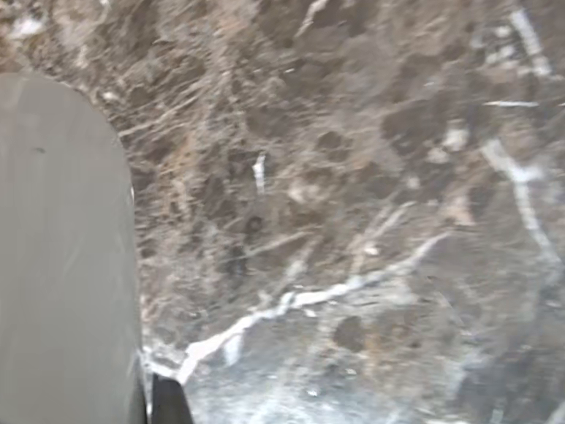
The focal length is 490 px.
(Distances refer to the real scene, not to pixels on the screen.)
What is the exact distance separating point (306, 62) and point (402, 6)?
63 millimetres

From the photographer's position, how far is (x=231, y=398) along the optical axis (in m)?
0.242

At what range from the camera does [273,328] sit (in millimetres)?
251

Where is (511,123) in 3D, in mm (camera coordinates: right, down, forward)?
(116, -47, 309)

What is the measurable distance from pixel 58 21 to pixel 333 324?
0.188 metres

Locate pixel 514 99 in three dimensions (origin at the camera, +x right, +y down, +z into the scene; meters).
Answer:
(0.119, -0.059, 0.310)

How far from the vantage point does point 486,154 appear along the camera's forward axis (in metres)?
0.302

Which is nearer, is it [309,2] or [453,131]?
[309,2]

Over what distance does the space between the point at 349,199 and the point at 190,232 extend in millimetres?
83

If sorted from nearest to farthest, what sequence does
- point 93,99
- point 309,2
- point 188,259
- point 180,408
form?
point 180,408, point 93,99, point 188,259, point 309,2

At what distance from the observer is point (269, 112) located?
0.809 ft

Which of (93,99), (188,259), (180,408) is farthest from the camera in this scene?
(188,259)

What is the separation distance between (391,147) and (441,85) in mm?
44

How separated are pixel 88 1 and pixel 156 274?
123mm

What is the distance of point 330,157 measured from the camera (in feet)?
0.860

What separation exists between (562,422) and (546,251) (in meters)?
0.080

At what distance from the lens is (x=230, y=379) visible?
0.242 metres

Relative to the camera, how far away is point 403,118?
0.280 m

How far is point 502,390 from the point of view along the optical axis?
0.307 m

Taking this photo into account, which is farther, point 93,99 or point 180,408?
point 93,99

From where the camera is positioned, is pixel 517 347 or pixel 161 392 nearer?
pixel 161 392

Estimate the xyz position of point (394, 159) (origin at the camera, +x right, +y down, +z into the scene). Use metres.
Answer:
(0.053, -0.027, 0.278)

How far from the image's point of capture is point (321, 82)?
259 mm
